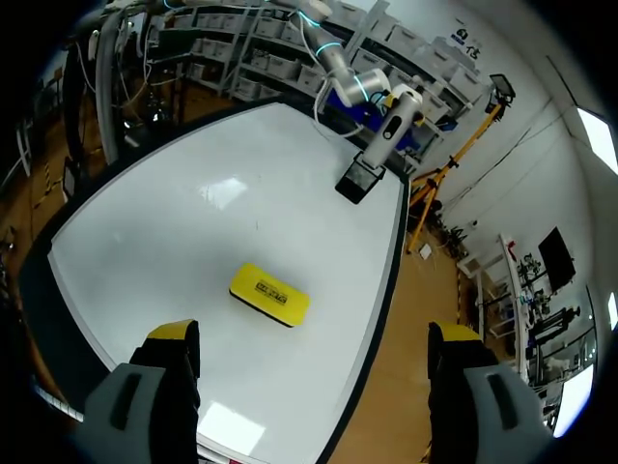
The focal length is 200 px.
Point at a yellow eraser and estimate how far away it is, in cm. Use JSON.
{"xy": [254, 287], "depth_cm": 25.8}
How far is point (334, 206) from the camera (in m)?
0.457
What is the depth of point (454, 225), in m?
2.338
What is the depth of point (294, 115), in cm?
64.7
